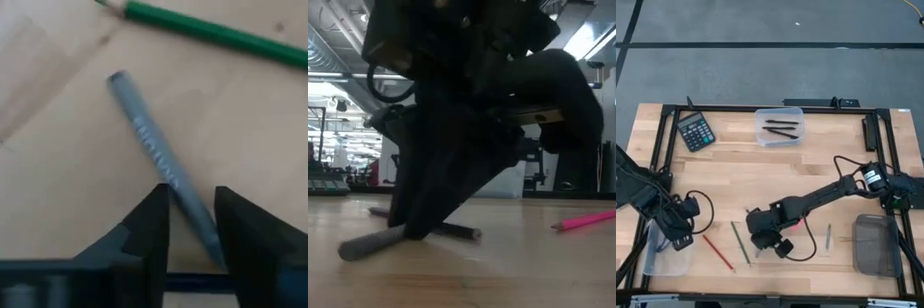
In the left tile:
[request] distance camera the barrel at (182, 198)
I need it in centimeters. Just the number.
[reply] 9.6
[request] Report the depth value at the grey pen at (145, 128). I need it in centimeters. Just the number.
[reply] 9.8
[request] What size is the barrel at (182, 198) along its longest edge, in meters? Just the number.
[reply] 0.077
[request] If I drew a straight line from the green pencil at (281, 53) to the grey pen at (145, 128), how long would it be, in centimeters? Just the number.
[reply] 5.8
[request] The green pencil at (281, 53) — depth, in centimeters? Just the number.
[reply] 10.3
